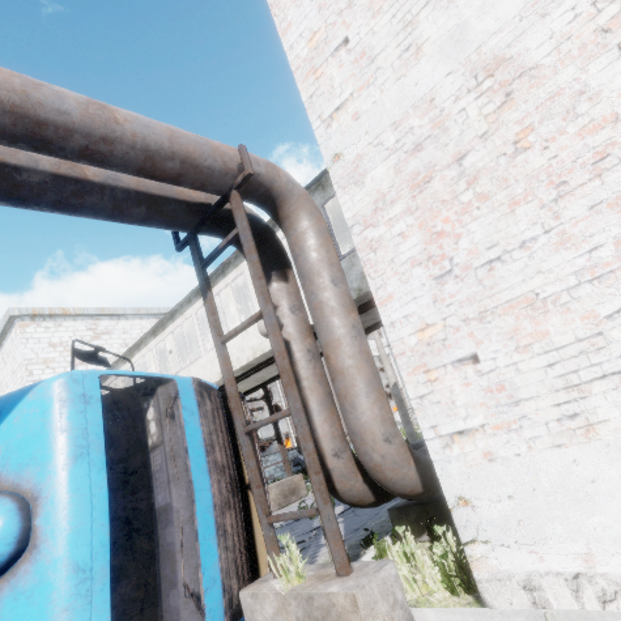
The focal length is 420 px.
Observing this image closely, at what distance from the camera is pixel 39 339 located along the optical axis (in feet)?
66.2

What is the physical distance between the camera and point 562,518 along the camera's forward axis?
2915 mm

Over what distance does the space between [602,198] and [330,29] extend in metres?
3.39

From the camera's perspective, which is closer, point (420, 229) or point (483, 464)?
point (483, 464)

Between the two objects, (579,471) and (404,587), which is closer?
(579,471)

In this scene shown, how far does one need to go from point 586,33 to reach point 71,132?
4078mm

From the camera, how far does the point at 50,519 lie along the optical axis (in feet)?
12.7

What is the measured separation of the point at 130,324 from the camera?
23.2 meters

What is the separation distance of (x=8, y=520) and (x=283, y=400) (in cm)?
2414

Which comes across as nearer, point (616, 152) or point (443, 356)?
point (616, 152)

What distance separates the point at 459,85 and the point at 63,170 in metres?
3.83

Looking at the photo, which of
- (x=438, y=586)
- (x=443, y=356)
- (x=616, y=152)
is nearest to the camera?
(x=616, y=152)

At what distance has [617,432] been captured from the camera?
8.77ft

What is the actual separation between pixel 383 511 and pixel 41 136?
27.2ft

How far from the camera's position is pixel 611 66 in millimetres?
2725

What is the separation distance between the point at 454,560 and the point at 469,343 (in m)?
2.35

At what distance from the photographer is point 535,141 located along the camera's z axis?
121 inches

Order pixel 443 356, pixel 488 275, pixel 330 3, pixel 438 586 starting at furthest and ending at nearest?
pixel 330 3, pixel 438 586, pixel 443 356, pixel 488 275

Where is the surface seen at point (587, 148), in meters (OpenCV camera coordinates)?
(1.97, -1.14, 2.82)

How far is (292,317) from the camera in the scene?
5.70 metres

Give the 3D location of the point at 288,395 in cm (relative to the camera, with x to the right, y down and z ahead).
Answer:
(-21, 87, 428)

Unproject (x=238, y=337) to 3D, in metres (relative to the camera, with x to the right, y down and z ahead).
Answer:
(-2.07, 0.84, 12.67)

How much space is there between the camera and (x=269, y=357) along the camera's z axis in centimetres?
1257
